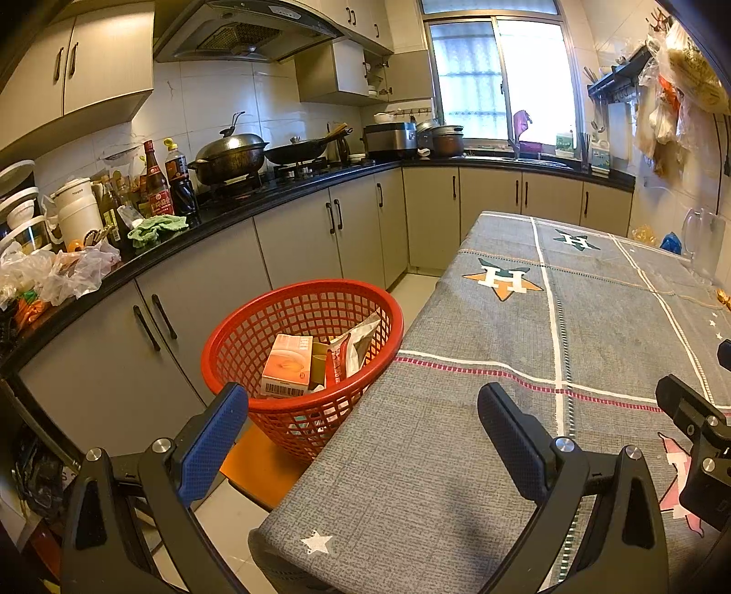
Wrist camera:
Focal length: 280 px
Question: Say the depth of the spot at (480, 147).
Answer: 174.7 cm

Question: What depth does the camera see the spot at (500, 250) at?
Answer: 40.4 cm

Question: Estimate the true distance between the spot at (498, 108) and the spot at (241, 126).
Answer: 181.1 cm

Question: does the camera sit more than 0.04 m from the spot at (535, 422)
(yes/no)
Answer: yes

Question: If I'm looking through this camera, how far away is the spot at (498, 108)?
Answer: 157.5 cm

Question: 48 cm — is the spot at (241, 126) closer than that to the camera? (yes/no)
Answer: no

